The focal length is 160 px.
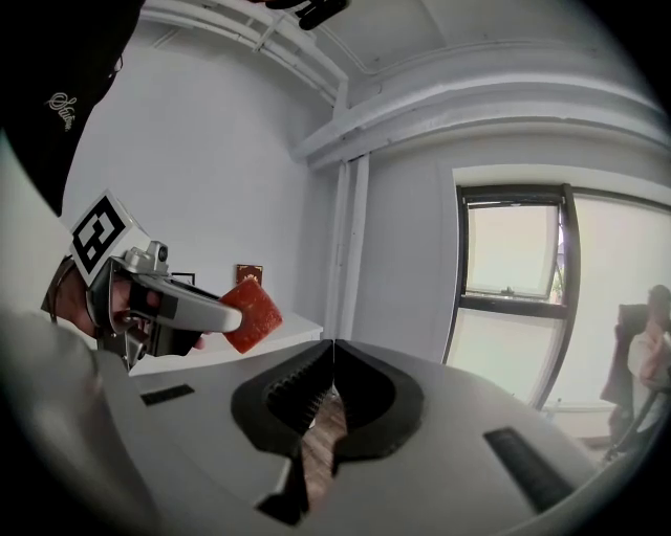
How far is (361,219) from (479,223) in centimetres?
92.2

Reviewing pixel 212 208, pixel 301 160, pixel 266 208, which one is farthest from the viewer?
pixel 301 160

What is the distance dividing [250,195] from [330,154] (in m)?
0.71

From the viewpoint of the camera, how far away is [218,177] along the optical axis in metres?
0.81

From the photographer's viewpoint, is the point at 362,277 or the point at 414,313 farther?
the point at 362,277

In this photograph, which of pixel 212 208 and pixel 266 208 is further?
pixel 266 208

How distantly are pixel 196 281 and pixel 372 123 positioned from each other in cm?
153.8

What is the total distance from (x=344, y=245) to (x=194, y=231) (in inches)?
39.19

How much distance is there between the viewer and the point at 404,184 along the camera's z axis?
102.3 centimetres

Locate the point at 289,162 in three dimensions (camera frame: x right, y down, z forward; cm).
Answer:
(-39.6, -86.7, 118.2)

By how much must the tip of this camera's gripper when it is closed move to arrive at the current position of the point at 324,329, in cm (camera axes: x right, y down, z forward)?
(-9.1, 46.1, 110.8)

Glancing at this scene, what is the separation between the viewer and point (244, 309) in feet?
0.47

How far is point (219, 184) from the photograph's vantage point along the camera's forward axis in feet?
2.71

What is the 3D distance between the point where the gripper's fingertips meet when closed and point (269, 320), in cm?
7.9

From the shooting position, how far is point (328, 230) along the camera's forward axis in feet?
5.08

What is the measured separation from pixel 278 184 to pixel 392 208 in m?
0.89

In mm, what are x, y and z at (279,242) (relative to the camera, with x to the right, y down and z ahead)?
(-445, -176, 1185)

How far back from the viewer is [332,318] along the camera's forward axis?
1.17m

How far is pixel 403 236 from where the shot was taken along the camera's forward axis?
1.03 meters

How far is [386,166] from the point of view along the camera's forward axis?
1112mm

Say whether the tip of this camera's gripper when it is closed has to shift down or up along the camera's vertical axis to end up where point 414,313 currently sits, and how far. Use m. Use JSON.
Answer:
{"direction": "down", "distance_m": 0.265}

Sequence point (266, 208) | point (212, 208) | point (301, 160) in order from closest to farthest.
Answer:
point (212, 208), point (266, 208), point (301, 160)

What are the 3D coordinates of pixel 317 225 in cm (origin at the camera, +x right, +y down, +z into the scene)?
(-18.2, -36.7, 144.5)

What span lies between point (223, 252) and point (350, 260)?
0.85m

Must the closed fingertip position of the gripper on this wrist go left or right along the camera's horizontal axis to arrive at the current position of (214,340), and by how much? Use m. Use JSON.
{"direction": "left", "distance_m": 0.440}

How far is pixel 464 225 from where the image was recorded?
0.98m
